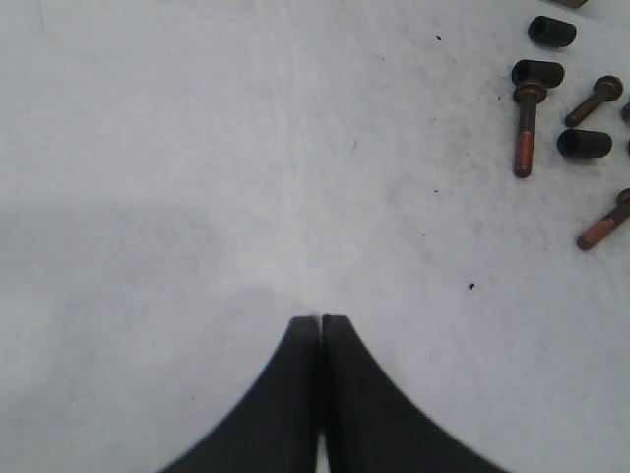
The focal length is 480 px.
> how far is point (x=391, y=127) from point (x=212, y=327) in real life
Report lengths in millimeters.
144 millimeters
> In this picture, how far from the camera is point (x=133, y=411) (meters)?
0.155 meters
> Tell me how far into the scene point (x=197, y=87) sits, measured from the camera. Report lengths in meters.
0.218 meters
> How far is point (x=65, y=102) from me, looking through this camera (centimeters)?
18.8 centimeters
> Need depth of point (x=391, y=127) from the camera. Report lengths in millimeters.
261 millimeters
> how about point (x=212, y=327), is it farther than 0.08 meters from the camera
yep
